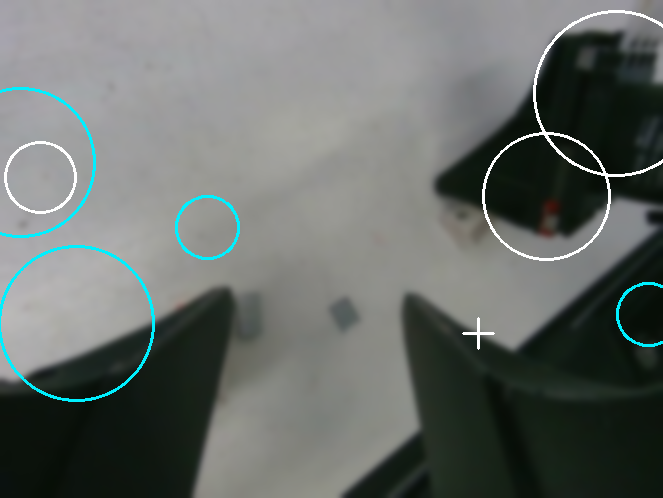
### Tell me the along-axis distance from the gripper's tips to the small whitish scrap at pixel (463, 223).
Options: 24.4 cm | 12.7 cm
12.7 cm

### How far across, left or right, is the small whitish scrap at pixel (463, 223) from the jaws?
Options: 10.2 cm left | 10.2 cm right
10.2 cm right

